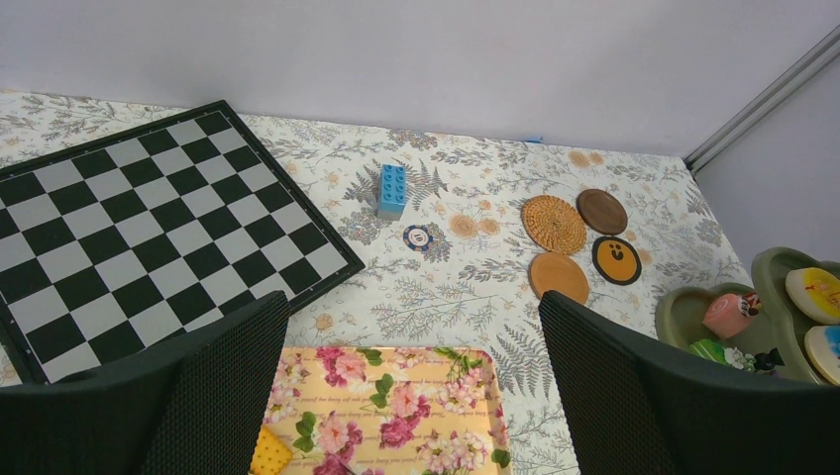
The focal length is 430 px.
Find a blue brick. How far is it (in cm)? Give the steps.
Position in the image: (392, 177)
Edge pixels: (390, 219), (394, 165)
Size in pixels = √((394 - 390)² + (219 - 165)²) = 54 px
Physical size ≈ 7.3 cm
Depth = focal length · physical size / size in pixels = 430 · 7.3 / 54 = 58.1 cm
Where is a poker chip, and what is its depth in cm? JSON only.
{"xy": [418, 237], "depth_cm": 57.2}
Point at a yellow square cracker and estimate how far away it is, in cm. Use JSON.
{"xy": [272, 454], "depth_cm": 38.9}
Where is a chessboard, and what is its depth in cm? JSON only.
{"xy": [161, 225], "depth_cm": 46.7}
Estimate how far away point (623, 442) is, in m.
0.09
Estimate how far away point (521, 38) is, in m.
0.57
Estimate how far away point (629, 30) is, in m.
0.58
